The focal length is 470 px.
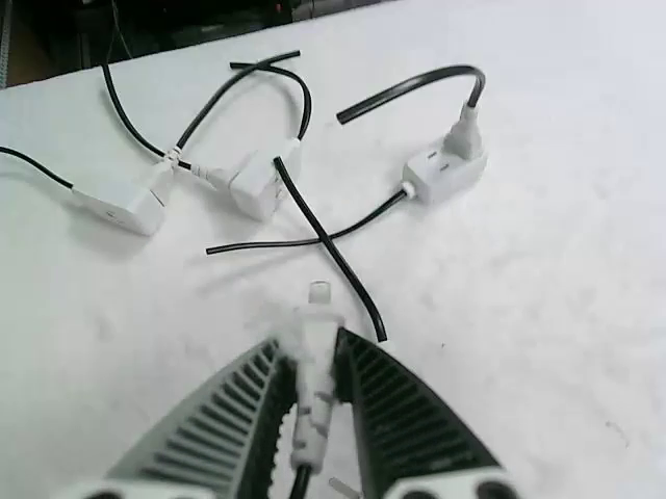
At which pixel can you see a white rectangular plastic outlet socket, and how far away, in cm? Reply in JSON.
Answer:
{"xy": [439, 177], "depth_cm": 26.5}

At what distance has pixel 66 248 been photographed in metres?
0.268

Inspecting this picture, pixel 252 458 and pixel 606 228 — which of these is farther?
pixel 606 228

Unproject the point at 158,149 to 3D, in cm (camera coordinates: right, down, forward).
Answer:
(-10.2, -5.9, 29.3)

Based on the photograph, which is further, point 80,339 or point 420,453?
point 80,339

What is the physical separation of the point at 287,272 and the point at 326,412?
143mm

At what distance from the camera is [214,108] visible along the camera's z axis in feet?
1.011

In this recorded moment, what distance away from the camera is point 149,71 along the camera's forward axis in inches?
12.75

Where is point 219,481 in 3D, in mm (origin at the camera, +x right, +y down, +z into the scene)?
(-18, 40, 80)

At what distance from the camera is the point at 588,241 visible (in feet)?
0.855

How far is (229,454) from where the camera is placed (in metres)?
0.086

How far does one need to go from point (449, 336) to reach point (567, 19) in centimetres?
24.6

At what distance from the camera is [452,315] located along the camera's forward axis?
24.7cm

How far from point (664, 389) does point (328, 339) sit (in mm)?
200

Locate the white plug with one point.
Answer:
(310, 333)

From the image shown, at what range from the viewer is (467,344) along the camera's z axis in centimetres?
24.1

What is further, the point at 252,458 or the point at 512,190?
the point at 512,190

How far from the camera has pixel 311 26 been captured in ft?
1.111

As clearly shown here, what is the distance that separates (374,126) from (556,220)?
0.121m
